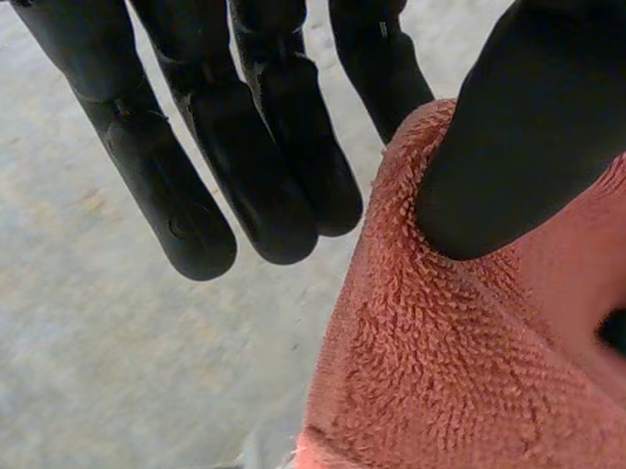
dist the point at (x=7, y=308) to the point at (x=297, y=292)? Measure in millimeters. Leave out the unit.

349

The point at (x=279, y=344) and the point at (x=274, y=308): distance? Measure in millimeters. Leave out the unit.

48

dist the point at (x=94, y=187) to the point at (x=318, y=62)? Measure in millimeters. Leave out the unit.

328

What's the depth of the point at (x=297, y=292) in this frame? Measure in millimeters. Leave out the unit.

719

